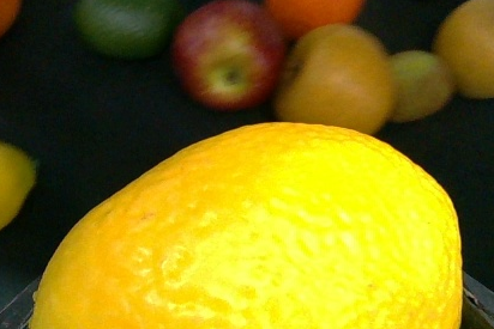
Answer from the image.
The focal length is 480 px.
Versus the bright yellow lemon, is the red apple closer or farther in camera depth?
Options: closer | farther
farther
Is the red apple displaced by at most 10 millimetres from the gripper's pointing axis?
Options: No | Yes
No
Judging by the image, which way, down or up, should the red apple go to reach the bright yellow lemon?
Options: up | down
down
